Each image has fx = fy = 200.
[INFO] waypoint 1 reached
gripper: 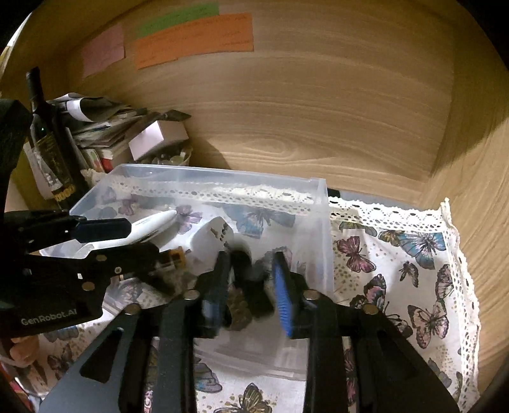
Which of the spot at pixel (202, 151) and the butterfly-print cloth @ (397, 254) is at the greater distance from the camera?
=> the spot at pixel (202, 151)
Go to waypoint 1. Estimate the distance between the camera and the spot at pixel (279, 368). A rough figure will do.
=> ~0.12 metres
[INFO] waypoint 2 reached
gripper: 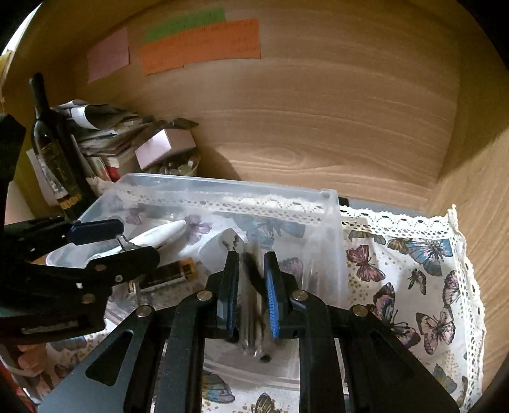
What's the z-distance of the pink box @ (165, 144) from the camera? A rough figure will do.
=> ~0.25 metres
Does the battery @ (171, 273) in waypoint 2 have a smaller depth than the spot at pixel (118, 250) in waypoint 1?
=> nope
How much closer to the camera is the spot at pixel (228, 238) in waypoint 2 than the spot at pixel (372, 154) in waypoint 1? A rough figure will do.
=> 0.07 metres
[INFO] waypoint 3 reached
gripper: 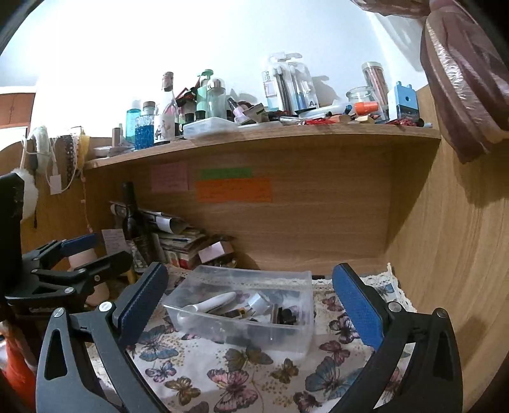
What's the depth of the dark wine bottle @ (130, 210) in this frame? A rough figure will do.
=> ~0.41 metres
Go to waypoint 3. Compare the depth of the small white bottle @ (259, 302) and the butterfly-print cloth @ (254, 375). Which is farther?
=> the small white bottle
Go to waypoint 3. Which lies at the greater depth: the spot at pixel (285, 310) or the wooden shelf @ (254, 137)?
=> the spot at pixel (285, 310)
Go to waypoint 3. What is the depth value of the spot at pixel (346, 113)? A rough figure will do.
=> ~0.23 metres
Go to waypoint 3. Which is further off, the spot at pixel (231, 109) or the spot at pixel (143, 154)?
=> the spot at pixel (231, 109)
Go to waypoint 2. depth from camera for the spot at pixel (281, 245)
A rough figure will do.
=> ~0.22 metres
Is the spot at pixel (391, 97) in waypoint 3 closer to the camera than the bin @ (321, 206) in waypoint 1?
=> nope
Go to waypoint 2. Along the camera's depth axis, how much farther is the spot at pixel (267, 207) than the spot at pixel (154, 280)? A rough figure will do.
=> ~0.09 metres
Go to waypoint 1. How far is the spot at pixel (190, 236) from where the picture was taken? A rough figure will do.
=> ~0.22 metres
